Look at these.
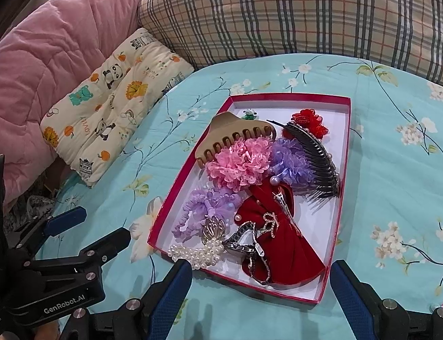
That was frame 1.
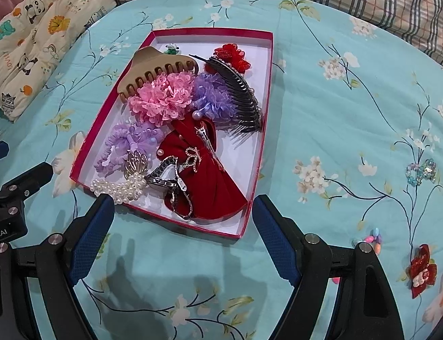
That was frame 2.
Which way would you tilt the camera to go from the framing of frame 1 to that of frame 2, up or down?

Down.

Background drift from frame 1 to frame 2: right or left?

Left.

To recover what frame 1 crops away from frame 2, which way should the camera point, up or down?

Down.

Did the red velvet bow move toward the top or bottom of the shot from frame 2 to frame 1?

Bottom.

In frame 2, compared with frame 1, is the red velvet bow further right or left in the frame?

Left.

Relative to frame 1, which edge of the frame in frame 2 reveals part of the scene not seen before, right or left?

Right.

